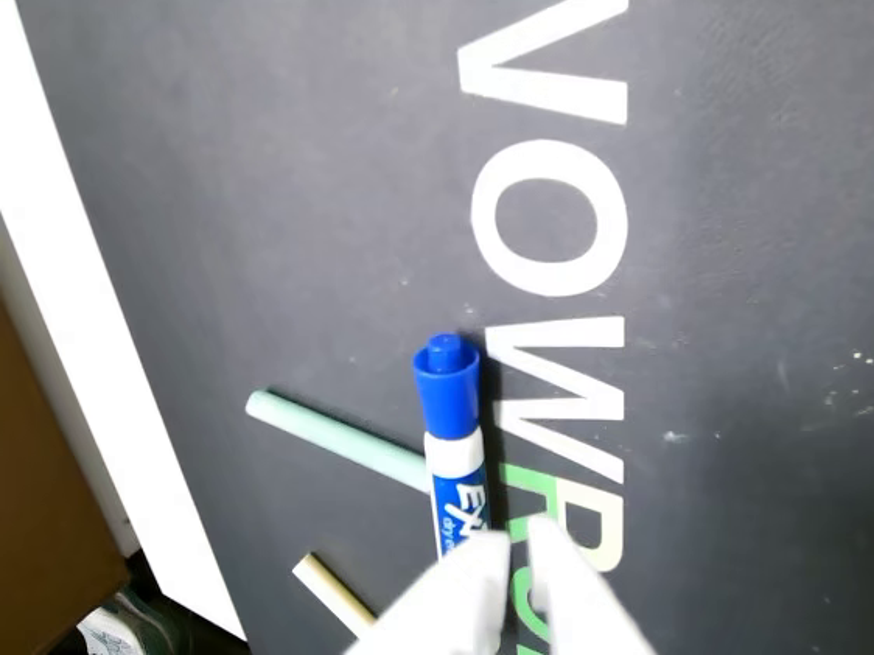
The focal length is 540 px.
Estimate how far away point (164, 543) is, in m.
0.313
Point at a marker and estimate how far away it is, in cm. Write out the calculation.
Position in the image: (447, 366)
Edge pixels: (425, 447), (481, 440)
Apparent size = sqrt((481 - 425)**2 + (447 - 440)**2) = 56 px
Physical size ~ 1.6 cm
Depth = focal length * physical size / apparent size = 540 * 1.6 / 56 = 15.4 cm
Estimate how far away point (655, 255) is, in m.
0.121
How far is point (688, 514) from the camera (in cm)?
14.3
